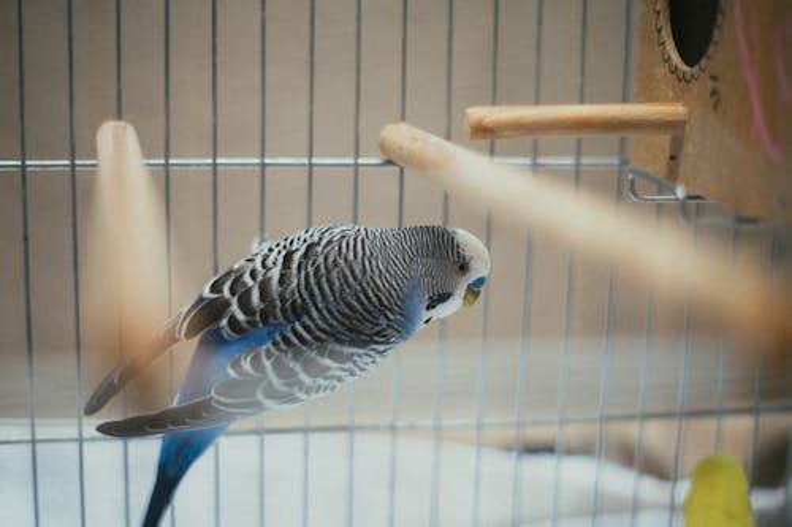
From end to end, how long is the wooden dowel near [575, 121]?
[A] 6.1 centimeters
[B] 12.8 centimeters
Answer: [A]
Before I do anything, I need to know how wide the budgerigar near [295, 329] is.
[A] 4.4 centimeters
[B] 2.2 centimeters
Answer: [A]
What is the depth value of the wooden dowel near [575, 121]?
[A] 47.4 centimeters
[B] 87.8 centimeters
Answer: [A]
